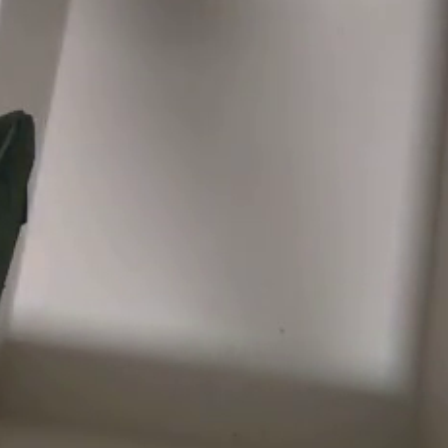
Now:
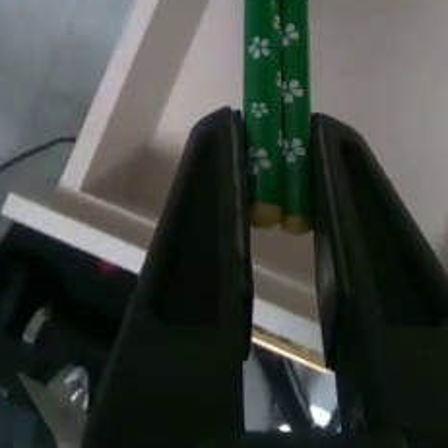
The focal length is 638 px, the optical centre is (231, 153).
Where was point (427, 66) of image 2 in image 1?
[322, 156]
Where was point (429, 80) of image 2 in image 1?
[328, 170]
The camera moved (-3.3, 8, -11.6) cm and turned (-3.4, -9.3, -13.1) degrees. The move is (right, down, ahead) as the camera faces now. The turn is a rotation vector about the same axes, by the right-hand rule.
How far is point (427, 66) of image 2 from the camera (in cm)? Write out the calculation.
Same point in image 1: (322, 156)
Lens distortion: small
Without the rotation = (322, 156) rotated by (3.4, 9.3, 13.1) degrees = (432, 151)
Parallax in y = 151 - 66 = 85 px
Pixels from centre = 151 - 153 = -2 px
Depth = (focal length * move down - pixels from centre * move ahead) / parallax = (638 * 8 - (-2) * (-11.6)) / 85 = (5104 - 23.2) / 85 = 5080.8 / 85 = 59.8 cm
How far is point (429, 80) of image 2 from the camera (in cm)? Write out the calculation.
Same point in image 1: (328, 170)
Lens distortion: small
Without the rotation = (328, 170) rotated by (3.4, 9.3, 13.1) degrees = (434, 167)
Parallax in y = 167 - 80 = 87 px
Pixels from centre = 167 - 153 = 14 px
Depth = (focal length * move down - pixels from centre * move ahead) / parallax = (638 * 8 - 14 * (-11.6)) / 87 = (5104 - (-162.4)) / 87 = 5266.4 / 87 = 60.5 cm
